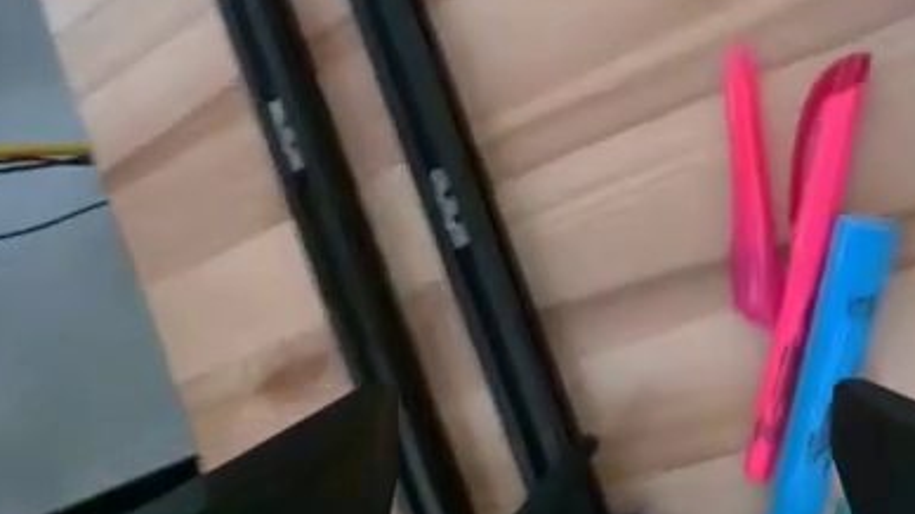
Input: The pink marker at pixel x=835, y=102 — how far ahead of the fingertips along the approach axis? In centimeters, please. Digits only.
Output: 13.7
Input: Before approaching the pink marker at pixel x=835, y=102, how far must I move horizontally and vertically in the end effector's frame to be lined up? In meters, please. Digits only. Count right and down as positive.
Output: (0.073, -0.030)
